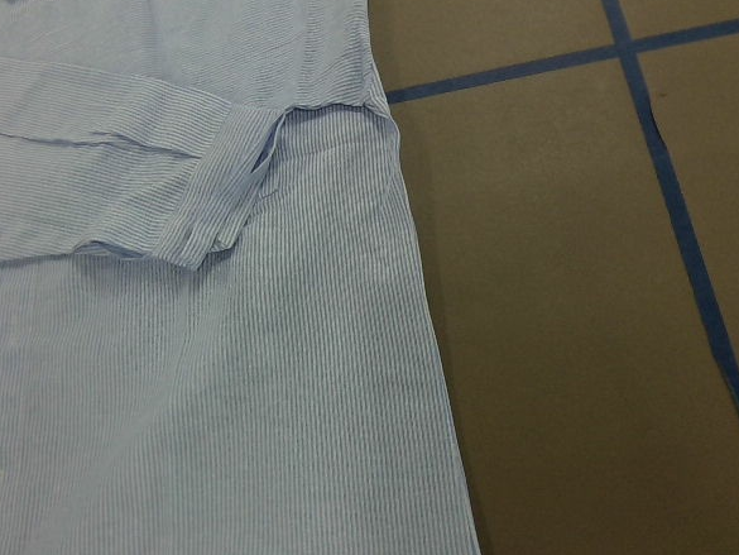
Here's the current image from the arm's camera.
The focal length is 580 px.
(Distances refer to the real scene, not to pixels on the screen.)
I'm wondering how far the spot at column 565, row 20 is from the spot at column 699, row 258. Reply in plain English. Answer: Roughly 17.4 cm in a straight line.
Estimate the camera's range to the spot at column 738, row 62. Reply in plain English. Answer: I'd say 34.0 cm.
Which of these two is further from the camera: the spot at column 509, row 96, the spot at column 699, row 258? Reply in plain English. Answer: Farther: the spot at column 509, row 96
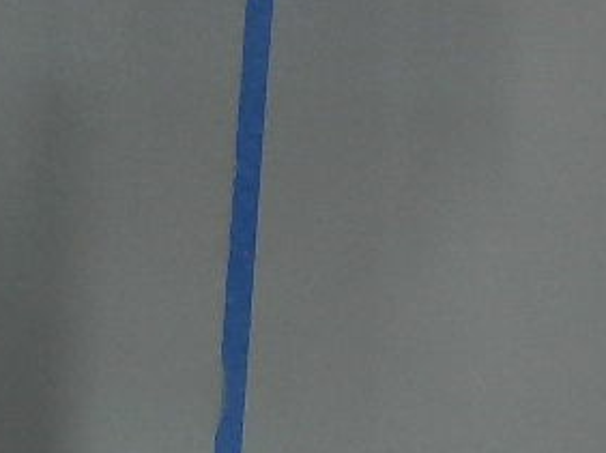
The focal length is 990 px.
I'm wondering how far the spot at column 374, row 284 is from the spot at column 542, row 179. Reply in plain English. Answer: Roughly 7.3 cm in a straight line.
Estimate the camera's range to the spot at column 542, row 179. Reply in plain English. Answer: I'd say 37.2 cm.
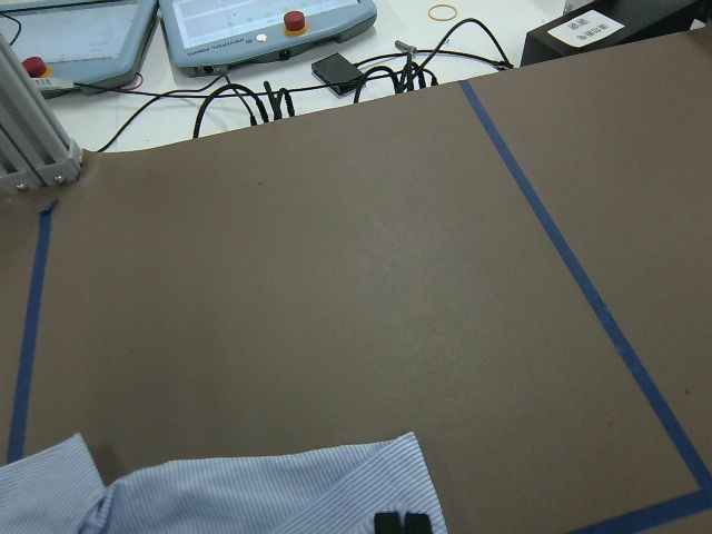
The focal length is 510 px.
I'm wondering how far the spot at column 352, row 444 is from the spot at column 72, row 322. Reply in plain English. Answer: Roughly 22.7 cm in a straight line.
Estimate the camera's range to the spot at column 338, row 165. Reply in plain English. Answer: I'd say 45.9 cm.
